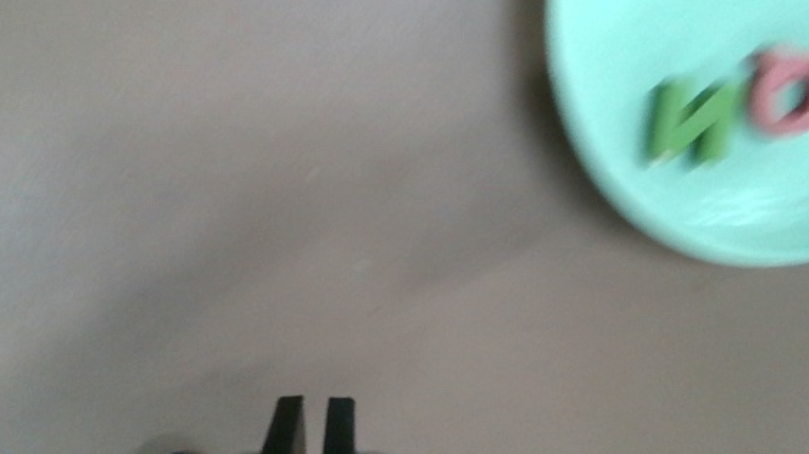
1. Without touching the camera, which way should the mint green plate at <693, 7> be moved sideways so that it's centred horizontally in the frame?
left
2. Say right or left: where is the red letter at <788, 94> relative to the gripper jaws in the photo?
right
3. Determine whether the red letter at <788, 94> is down or up from the mint green plate at <693, 7> in the image.
down
4. If the camera-carrying gripper advances 1.3 inches, do the fingertips stop short of the point even with the mint green plate at <693, 7>?
yes
